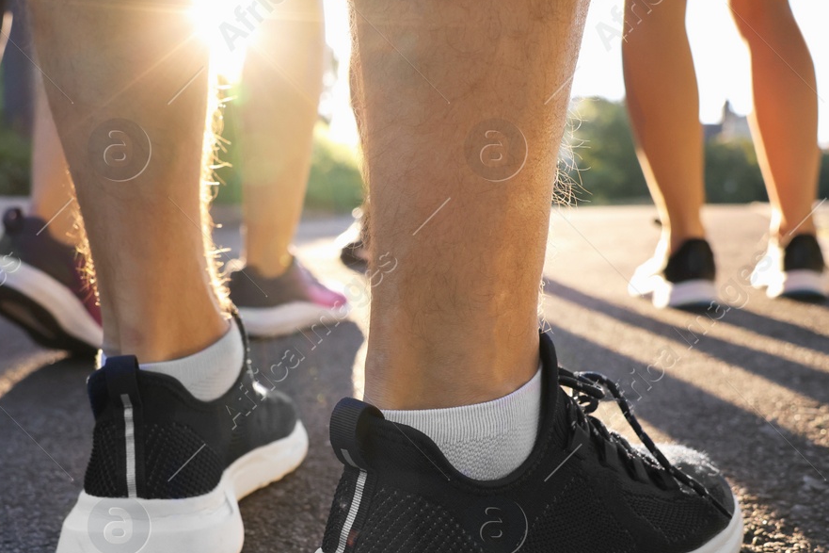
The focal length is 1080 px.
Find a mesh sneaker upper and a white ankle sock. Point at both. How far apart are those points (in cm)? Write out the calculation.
Mesh sneaker upper: at (513, 507), depth: about 60.9 cm
White ankle sock: at (483, 431), depth: about 59.5 cm
Difference across the image: about 4.8 cm
Depth difference = 60.9 - 59.5 = 1.4 cm
Total distance = sqrt(difference across the image^2 + depth difference^2) = sqrt(4.8^2 + 1.4^2) = 5.0 cm
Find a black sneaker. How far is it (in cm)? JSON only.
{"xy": [502, 540], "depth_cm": 60.3}
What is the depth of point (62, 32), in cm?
67.6
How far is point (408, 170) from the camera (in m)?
0.571
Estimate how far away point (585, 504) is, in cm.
63.4
